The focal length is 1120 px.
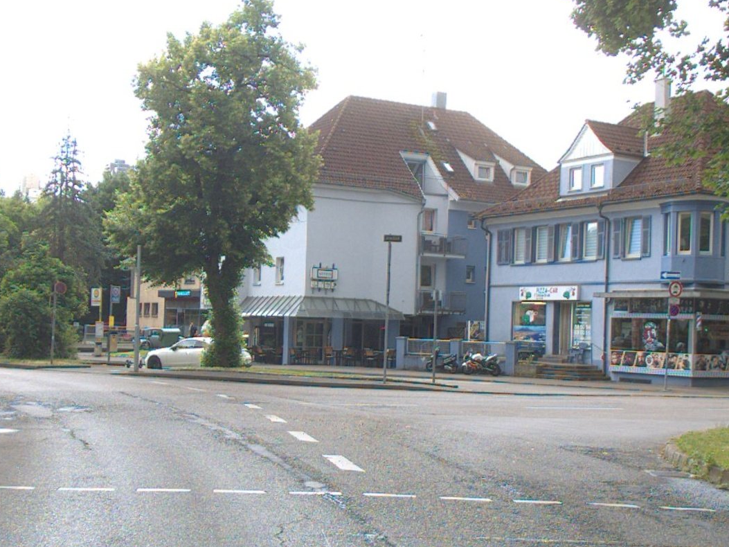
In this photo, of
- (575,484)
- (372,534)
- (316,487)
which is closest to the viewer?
(372,534)

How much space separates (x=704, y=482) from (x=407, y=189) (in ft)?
154

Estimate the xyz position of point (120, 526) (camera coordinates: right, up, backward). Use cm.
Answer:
(-183, -181, -824)

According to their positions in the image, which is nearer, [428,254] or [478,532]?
[478,532]

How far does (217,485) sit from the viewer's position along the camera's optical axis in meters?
10.5

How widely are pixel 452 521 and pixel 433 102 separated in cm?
5995

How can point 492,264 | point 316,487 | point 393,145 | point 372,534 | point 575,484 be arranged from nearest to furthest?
point 372,534 → point 316,487 → point 575,484 → point 492,264 → point 393,145

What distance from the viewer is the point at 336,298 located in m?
57.2

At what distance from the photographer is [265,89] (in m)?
39.3

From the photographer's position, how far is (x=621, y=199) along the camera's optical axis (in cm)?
4724

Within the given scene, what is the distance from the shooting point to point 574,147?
51.2 meters

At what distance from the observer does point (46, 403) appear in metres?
20.9

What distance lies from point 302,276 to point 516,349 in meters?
12.9

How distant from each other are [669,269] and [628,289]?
5.14 metres

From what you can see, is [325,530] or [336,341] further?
[336,341]

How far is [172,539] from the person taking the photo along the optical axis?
25.4ft

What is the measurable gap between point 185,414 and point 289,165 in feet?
51.0

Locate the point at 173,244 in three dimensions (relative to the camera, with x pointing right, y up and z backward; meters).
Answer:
(-6.49, 0.94, -37.70)

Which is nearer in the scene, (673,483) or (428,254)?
(673,483)

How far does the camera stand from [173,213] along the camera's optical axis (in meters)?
38.0

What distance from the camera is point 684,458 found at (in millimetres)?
14708

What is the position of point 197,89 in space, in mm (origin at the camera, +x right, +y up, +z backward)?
(-4980, 5212, -33325)

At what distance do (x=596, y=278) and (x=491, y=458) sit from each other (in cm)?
3599
